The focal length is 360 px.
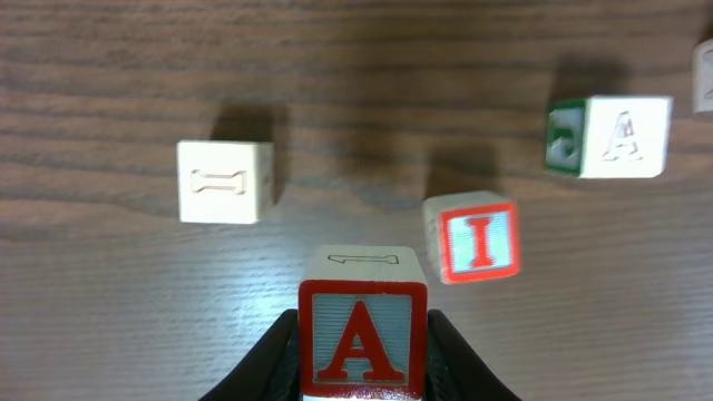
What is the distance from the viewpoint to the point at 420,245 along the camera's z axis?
16.9 centimetres

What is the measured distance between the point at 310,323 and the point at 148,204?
0.125 meters

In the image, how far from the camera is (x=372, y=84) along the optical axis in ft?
0.518

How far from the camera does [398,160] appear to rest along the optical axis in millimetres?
163

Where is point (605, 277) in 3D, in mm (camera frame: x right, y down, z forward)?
(119, 37, 173)

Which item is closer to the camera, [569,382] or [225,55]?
[225,55]

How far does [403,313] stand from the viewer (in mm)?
77

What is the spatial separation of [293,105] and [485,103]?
0.277ft

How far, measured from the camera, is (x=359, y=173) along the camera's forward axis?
164 millimetres

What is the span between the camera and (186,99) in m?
0.158

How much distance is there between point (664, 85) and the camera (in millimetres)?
159

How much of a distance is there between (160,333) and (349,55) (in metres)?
0.159

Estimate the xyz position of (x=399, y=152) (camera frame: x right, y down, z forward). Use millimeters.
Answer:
(18, -22, 163)

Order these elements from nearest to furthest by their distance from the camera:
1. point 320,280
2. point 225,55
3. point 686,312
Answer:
point 320,280 → point 225,55 → point 686,312

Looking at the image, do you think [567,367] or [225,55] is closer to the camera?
[225,55]

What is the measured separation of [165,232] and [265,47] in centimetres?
9.6

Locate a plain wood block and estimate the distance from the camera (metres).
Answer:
(224, 182), 0.133 metres

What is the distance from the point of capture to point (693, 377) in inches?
7.15
